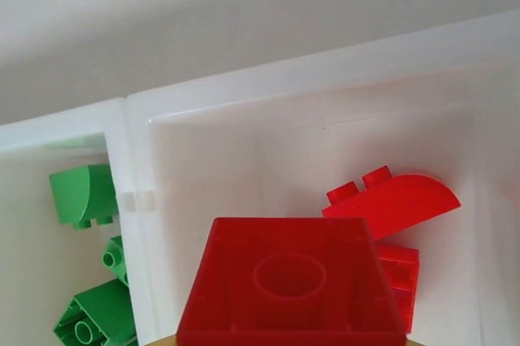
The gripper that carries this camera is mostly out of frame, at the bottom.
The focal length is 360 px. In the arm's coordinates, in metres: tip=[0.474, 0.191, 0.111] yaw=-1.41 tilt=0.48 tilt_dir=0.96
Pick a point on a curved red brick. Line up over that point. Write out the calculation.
Curved red brick: at (393, 200)
Going straight down, the gripper lands at: (288, 342)
Error right in the image ≈ 0.020 m
Error up in the image ≈ 0.032 m
Image right, in the arm's axes = (cos(yaw), sin(yaw)) = (cos(-1.41), sin(-1.41)) = (0.160, -0.987)
Image up, in the arm's axes = (-sin(yaw), cos(yaw)) = (0.987, 0.160)
Move = error right × image right + error up × image up = 0.020 × (0.160, -0.987) + 0.032 × (0.987, 0.160) = (0.035, -0.015) m
Goal = tip + move = (0.474, 0.191) + (0.035, -0.015) = (0.509, 0.176) m
Distance to move = √(0.035² + (-0.015)²) = 0.038 m
Lined up before moving (within 0.02 m)? 0.038 ≥ 0.02, so no
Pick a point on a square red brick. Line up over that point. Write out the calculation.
Square red brick: at (291, 315)
Going straight down, the gripper lands at: (288, 342)
Error right in the image ≈ 0.008 m
Error up in the image ≈ 0.018 m
Image right, in the arm's axes = (cos(yaw), sin(yaw)) = (cos(-1.41), sin(-1.41)) = (0.160, -0.987)
Image up, in the arm's axes = (-sin(yaw), cos(yaw)) = (0.987, 0.160)
Move = error right × image right + error up × image up = 0.008 × (0.160, -0.987) + 0.018 × (0.987, 0.160) = (0.019, -0.005) m
Goal = tip + move = (0.474, 0.191) + (0.019, -0.005) = (0.493, 0.186) m
Distance to move = √(0.019² + (-0.005)²) = 0.01965 m
Lined up before moving (within 0.02 m)? 0.01965 < 0.02, so yes
